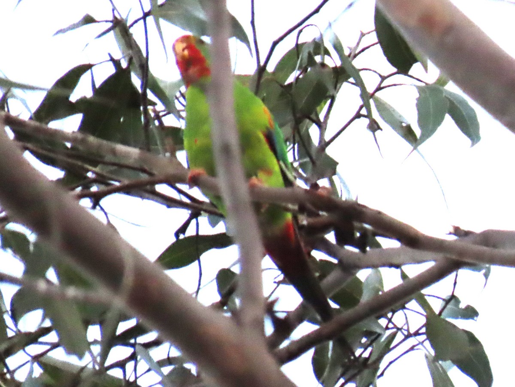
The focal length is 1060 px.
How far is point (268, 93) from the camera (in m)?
0.823
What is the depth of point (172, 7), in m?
0.762
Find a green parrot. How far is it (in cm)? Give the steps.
Location: (254, 165)
Edges: (182, 37), (326, 320)
Size in pixels = √((326 − 182)² + (320 − 37)²) = 318 px
Real size ≈ 23.0 cm
Depth = focal length × real size / size in pixels = 1060 × 23.0 / 318 = 76.7 cm
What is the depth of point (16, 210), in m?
0.460
